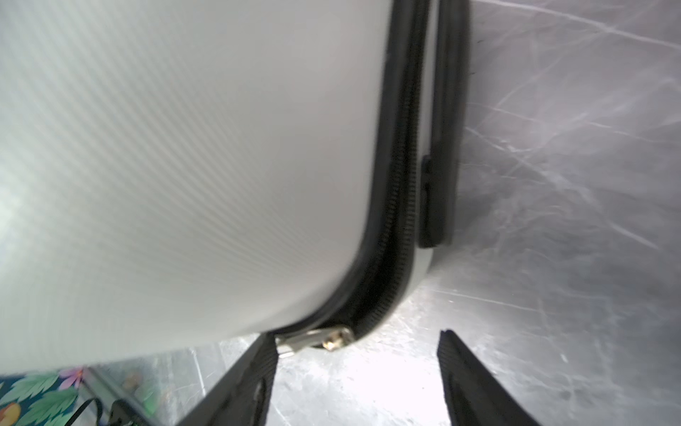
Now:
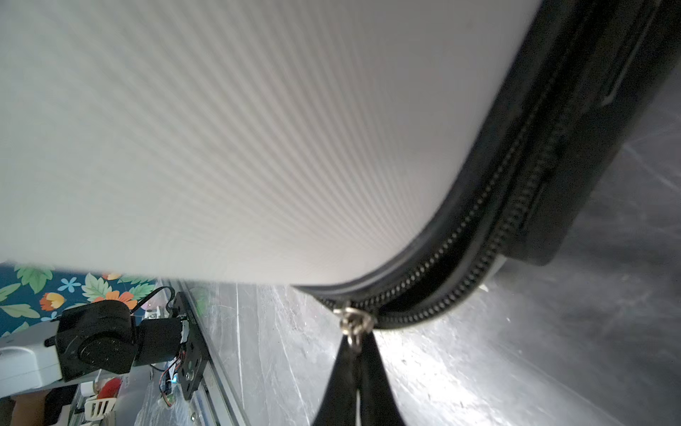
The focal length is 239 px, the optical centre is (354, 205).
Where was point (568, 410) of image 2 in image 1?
[492, 317]
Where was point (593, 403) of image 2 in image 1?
[504, 304]
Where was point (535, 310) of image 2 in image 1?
[455, 257]
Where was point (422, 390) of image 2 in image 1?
[398, 359]
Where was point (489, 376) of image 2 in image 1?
[441, 321]
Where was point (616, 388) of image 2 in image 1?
[512, 288]
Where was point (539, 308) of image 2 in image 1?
[457, 255]
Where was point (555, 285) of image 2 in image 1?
[461, 235]
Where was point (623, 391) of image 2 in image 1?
[516, 287]
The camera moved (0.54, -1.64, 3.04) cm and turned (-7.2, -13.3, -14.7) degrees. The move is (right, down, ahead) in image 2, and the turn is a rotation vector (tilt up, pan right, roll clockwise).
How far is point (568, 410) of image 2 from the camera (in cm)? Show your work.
In image 1: (492, 317)
Lens distortion: small, but non-square pixels can throw off triangulation
Depth ≈ 11.6 cm
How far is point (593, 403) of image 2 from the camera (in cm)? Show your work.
In image 1: (504, 304)
Lens distortion: small, but non-square pixels can throw off triangulation
Depth ≈ 11.1 cm
